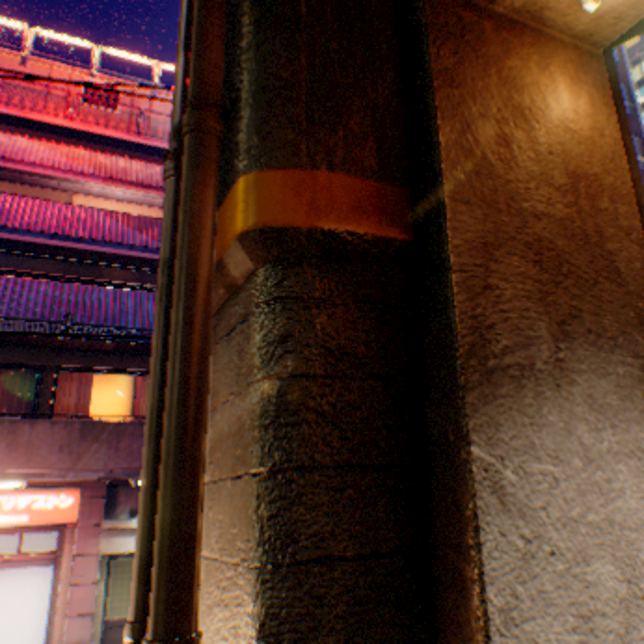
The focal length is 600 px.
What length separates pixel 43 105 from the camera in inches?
888

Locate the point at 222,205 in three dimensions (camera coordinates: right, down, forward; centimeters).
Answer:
(-57, -69, 347)

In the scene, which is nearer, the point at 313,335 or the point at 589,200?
the point at 313,335

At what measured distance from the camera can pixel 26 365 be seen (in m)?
14.9

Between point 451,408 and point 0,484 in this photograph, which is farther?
point 0,484

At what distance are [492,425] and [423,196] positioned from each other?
1.26m

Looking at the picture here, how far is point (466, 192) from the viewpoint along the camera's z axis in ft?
9.97

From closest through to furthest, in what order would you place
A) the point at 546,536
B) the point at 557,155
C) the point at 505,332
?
1. the point at 546,536
2. the point at 505,332
3. the point at 557,155

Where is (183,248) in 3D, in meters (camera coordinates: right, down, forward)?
(-0.71, -0.40, 3.13)

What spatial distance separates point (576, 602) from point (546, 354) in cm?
111

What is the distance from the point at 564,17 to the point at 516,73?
63 cm

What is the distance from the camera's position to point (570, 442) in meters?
2.87

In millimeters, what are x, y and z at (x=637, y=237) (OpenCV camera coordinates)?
(1971, -536, 3552)

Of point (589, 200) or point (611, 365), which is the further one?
point (589, 200)

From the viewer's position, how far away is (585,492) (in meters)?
2.82

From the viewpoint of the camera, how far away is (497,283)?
295cm

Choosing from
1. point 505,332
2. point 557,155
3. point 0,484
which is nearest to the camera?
point 505,332

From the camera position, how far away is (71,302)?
14878 millimetres

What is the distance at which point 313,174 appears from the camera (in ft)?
10.2

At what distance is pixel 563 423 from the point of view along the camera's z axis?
288 centimetres

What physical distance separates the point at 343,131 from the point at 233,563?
228 cm

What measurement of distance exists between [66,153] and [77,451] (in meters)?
11.2

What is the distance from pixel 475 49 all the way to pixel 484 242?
129 centimetres
